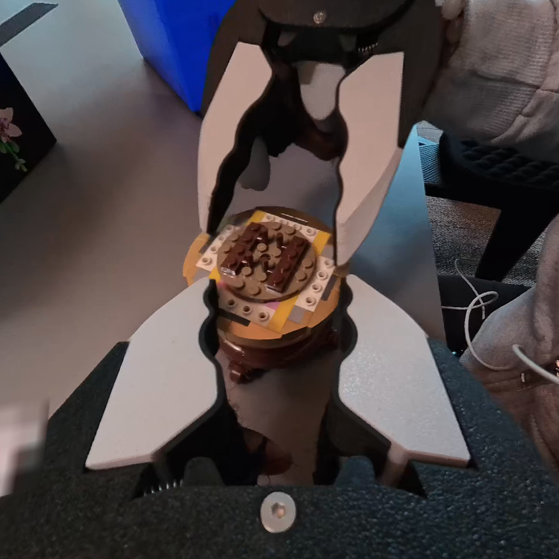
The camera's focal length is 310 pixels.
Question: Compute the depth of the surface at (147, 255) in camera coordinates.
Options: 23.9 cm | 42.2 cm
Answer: 23.9 cm

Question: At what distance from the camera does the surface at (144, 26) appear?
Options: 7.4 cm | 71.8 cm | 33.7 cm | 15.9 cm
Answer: 33.7 cm

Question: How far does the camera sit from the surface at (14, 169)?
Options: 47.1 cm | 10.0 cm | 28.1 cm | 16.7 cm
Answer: 28.1 cm

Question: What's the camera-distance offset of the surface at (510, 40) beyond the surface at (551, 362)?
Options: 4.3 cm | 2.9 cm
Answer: 4.3 cm

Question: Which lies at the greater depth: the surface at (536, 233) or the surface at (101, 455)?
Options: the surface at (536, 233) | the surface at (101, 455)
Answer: the surface at (536, 233)

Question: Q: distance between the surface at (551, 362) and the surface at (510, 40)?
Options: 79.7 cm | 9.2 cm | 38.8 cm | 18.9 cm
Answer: 18.9 cm

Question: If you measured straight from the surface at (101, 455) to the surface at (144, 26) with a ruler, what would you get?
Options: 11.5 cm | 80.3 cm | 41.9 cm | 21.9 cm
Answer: 41.9 cm

